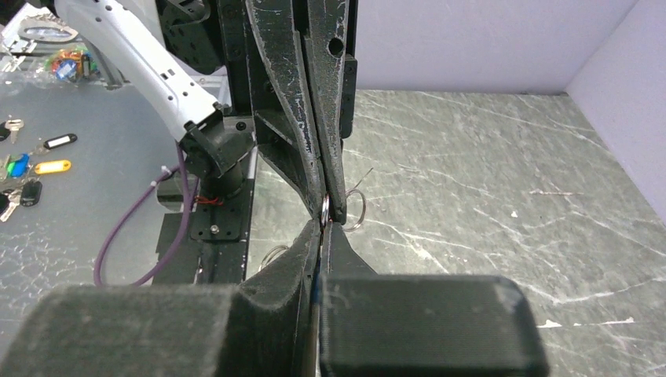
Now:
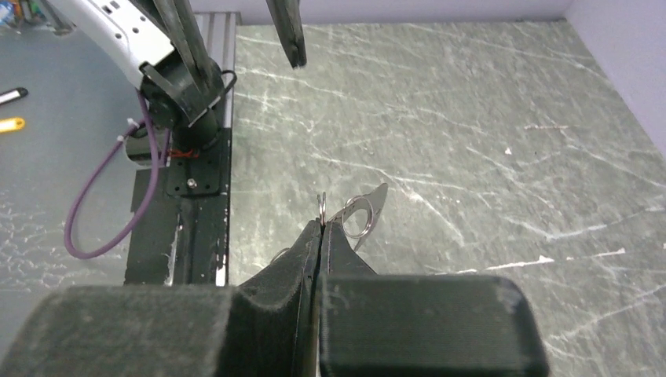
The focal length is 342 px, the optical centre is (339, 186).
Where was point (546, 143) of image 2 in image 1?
[551, 208]
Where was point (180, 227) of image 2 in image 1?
[200, 270]
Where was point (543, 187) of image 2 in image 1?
[549, 251]
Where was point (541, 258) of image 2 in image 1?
[548, 323]
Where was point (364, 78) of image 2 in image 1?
[378, 139]
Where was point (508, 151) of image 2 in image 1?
[514, 214]
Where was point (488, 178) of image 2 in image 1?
[494, 239]
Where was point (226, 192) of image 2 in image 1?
[245, 239]
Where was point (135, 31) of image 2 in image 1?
[185, 94]
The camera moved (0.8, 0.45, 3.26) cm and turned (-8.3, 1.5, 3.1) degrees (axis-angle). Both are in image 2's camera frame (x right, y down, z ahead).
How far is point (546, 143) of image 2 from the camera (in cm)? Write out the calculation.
Same point in image 1: (551, 208)
Lens distortion: small
Without the rotation = (551, 208) rotated by (8.3, -1.5, -3.1) degrees = (539, 147)
Shift in x = 539 − 546 = -7 px, too small to triangulate
Depth by eye ≈ 55.9 cm
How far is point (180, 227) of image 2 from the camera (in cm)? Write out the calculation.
Same point in image 1: (200, 270)
Lens distortion: small
Without the rotation = (200, 270) rotated by (8.3, -1.5, -3.1) degrees = (197, 227)
Shift in x = 197 − 180 = 17 px
Pixels from centre = 197 − 339 = -142 px
Depth = (focal length × move right − pixels from centre × move ahead) ÷ shift = (342 × 0.8 − (-142) × 3.26) ÷ 17 = (273.6 − (-462.92)) ÷ 17 = 736.52 ÷ 17 = 43.3 cm
